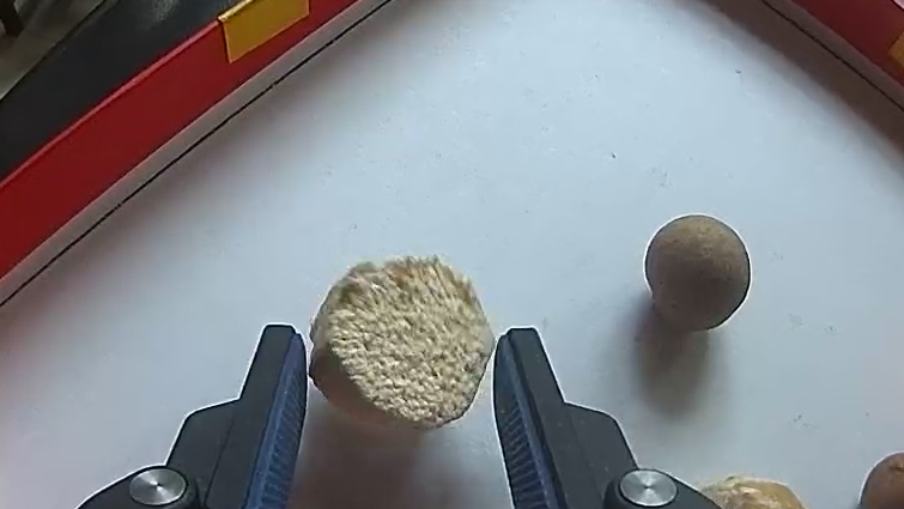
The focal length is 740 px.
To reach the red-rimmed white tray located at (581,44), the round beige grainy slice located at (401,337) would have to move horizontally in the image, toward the right.
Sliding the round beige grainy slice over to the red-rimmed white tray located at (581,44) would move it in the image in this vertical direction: up.
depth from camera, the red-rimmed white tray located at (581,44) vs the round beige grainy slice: farther
